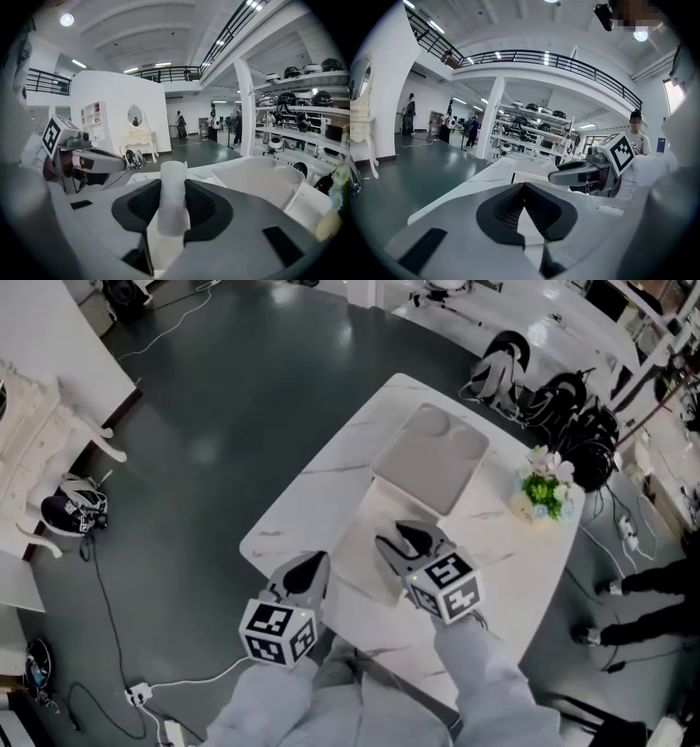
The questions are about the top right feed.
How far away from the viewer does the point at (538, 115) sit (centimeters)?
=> Looks like 213.1 centimeters.
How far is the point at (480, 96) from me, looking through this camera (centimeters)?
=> The camera is 428.4 centimeters from the point at (480, 96).
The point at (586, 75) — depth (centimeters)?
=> It's roughly 177.2 centimeters from the lens.
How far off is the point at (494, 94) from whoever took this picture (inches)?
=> Close to 77.0 inches.
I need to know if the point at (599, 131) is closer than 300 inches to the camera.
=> yes
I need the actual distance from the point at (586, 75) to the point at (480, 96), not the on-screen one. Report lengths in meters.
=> Best guess: 5.220 meters.
